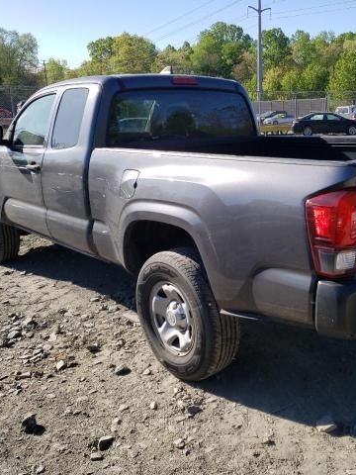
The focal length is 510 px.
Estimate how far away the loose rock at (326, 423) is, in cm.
280.1
